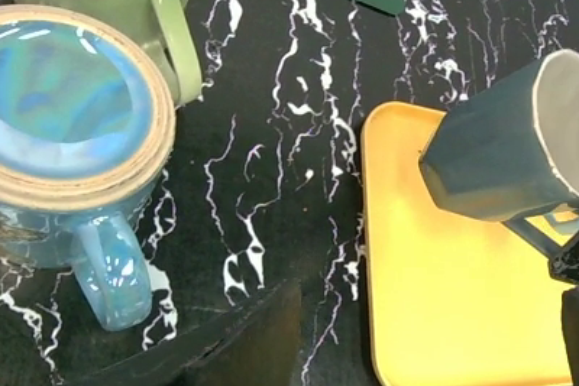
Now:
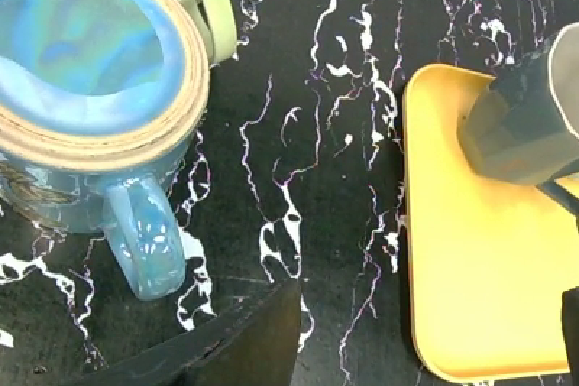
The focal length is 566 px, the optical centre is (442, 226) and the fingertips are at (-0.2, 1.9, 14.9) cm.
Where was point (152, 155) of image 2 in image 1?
[121, 195]
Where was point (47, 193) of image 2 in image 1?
[18, 231]
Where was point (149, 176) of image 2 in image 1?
[118, 214]
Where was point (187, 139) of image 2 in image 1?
[154, 179]
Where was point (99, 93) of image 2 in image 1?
[71, 139]
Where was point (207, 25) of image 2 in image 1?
[173, 69]
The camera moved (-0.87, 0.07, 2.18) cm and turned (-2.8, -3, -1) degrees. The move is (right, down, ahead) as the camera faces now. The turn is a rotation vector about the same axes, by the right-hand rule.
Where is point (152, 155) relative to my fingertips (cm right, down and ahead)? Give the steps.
Same point in image 1: (121, 195)
Lens distortion: small
With the camera's turn undone = (121, 195) rotated by (2.8, 3, 1) degrees = (159, 163)
Disparity in y = 163 − 155 = 8 px, too small to triangulate
Depth ≈ 19.9 cm
Right of the camera = (x − centre x) × depth ÷ focal length = (152 − 442) × 19.9 ÷ 566 = -10.2 cm
Down from the camera = (y − centre y) × depth ÷ focal length = (155 − 226) × 19.9 ÷ 566 = -2.5 cm
From the fingertips = (right, down, depth) − fingertips = (-10.2, -2.5, 19.9) − (-0.2, 1.9, 14.9) = (-10.0, -4.4, 5.0) cm
Between the fingers? no
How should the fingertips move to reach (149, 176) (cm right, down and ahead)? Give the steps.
Same point in image 1: (118, 214)
Lens distortion: small
With the camera's turn undone = (118, 214) rotated by (2.8, 3, 1) degrees = (156, 182)
Disparity in x = 156 − 149 = 7 px, too small to triangulate
Depth ≈ 21.1 cm
Right of the camera = (x − centre x) × depth ÷ focal length = (149 − 442) × 21.1 ÷ 566 = -10.9 cm
Down from the camera = (y − centre y) × depth ÷ focal length = (176 − 226) × 21.1 ÷ 566 = -1.9 cm
From the fingertips = (right, down, depth) − fingertips = (-10.9, -1.9, 21.1) − (-0.2, 1.9, 14.9) = (-10.7, -3.8, 6.2) cm
Between the fingers? no
